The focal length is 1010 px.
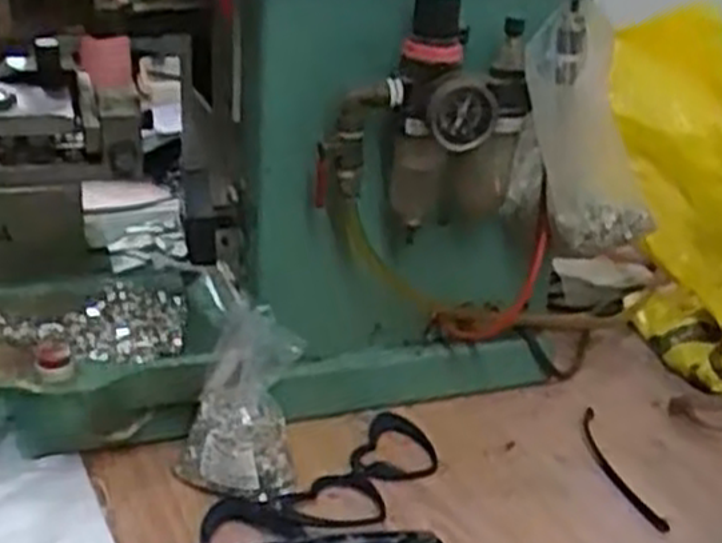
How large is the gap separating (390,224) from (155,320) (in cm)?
18.7

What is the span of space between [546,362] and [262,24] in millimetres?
336

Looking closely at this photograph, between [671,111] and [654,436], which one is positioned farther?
[671,111]

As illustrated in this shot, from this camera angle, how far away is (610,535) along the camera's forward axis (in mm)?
601

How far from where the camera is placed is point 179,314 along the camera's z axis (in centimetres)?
72.6

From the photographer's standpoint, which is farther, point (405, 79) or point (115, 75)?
point (115, 75)

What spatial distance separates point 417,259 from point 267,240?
103mm

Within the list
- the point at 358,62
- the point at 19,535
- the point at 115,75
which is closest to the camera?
the point at 19,535

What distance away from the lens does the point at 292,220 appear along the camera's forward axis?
665 millimetres

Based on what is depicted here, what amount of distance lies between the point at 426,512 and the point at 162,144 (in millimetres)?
668

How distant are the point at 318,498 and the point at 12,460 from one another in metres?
0.19

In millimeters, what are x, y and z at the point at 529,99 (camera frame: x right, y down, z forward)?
(103, -105, 613)

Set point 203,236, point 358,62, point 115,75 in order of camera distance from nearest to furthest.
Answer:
point 358,62 → point 203,236 → point 115,75

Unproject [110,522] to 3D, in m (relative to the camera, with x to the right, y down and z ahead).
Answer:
(-0.147, 0.147, 0.595)

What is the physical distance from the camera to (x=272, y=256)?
0.69m

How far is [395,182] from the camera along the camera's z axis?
2.093 ft

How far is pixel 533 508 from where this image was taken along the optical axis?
0.63m

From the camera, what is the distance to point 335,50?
629 millimetres

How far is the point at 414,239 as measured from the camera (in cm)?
66.7

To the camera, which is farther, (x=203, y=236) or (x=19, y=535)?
(x=203, y=236)

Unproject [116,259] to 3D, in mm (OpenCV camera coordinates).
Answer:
(-202, -10, 842)

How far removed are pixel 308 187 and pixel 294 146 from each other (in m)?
0.03

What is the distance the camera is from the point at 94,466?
0.65 meters
